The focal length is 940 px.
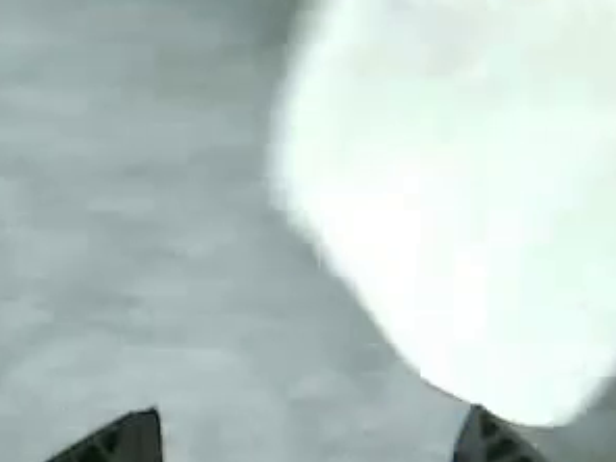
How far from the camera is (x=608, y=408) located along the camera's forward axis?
0.752 ft

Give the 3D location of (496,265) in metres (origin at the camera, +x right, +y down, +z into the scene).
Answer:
(0.042, 0.008, 0.217)

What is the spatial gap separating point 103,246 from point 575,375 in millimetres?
114

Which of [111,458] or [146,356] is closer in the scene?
[111,458]

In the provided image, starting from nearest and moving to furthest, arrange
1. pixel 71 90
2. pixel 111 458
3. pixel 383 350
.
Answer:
pixel 111 458, pixel 71 90, pixel 383 350

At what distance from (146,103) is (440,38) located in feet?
0.21

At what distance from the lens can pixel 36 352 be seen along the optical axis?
0.707ft

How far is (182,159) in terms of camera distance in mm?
206

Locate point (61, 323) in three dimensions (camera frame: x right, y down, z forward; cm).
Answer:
(-5.7, 2.2, 21.4)

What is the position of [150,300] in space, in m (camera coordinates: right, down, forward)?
(-0.036, 0.016, 0.214)

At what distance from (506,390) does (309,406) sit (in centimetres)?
4.6

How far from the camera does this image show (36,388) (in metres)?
0.22

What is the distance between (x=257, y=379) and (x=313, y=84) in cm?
7.0

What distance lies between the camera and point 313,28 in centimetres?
20.1

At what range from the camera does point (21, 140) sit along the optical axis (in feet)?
0.66

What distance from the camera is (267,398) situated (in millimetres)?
223

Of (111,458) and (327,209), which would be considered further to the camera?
(327,209)

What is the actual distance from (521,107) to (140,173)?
8.3cm

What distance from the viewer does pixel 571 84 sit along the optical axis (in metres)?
0.21

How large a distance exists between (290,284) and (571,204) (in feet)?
0.21

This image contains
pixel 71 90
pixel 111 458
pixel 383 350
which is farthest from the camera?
pixel 383 350

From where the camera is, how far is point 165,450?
225 millimetres
